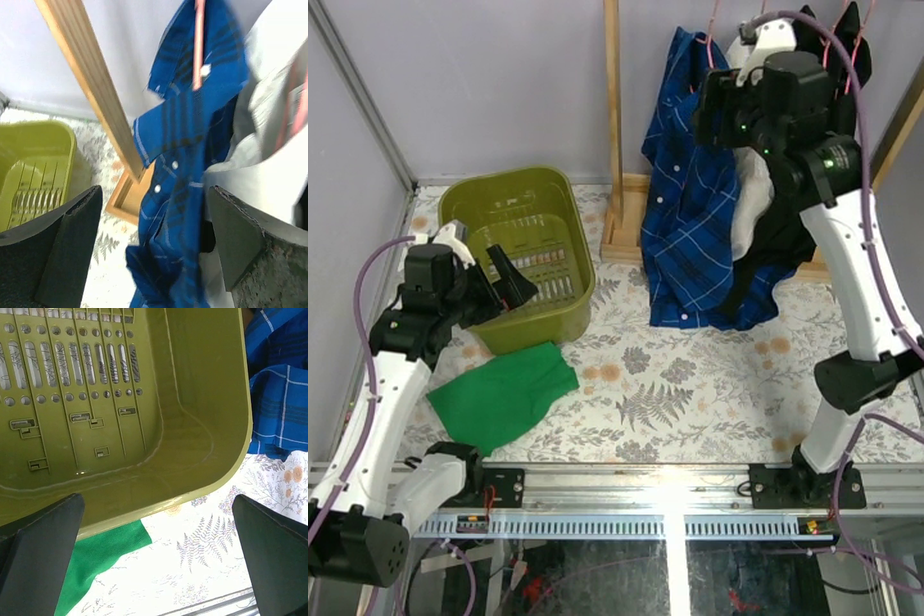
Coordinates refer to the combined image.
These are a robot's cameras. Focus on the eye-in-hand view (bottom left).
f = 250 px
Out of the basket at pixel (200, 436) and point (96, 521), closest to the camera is point (96, 521).
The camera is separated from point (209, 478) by 0.23 m.
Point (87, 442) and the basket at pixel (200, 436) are 0.14 m apart.
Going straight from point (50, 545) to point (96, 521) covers 0.07 m.
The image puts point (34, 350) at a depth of 0.29 m.
